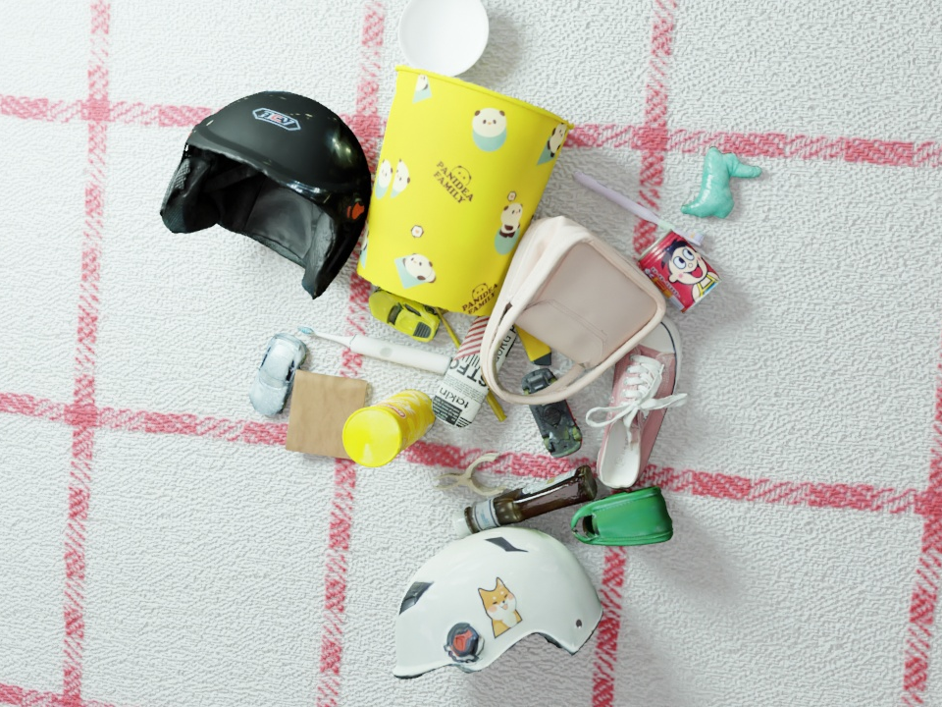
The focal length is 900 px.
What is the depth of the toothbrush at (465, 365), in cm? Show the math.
Edge pixels: (437, 310), (502, 421)
Real size across the view ≈ 17.4 cm
Size in the image = √((502 − 437)² + (421 − 310)²) = 129 px
Depth = focal length × real size ÷ size in the image = 900 × 17.4 ÷ 129 = 121.4 cm
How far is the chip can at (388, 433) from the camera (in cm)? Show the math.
Edge pixels: (343, 447), (433, 410)
Real size across the view ≈ 12.3 cm
Size in the image = √((433 − 343)² + (447 − 410)²) = 97 px
Depth = focal length × real size ÷ size in the image = 900 × 12.3 ÷ 97 = 114.1 cm
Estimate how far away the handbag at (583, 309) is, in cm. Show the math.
Edge pixels: (614, 248), (498, 397)
Real size across the view ≈ 23.3 cm
Size in the image = √((614 − 498)² + (397 − 248)²) = 189 px
Depth = focal length × real size ÷ size in the image = 900 × 23.3 ÷ 189 = 111.0 cm
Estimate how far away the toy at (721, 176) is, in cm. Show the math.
Edge pixels: (732, 153), (703, 217)
Real size across the view ≈ 9.0 cm
Size in the image = √((732 − 703)² + (217 − 153)²) = 70 px
Depth = focal length × real size ÷ size in the image = 900 × 9.0 ÷ 70 = 115.7 cm
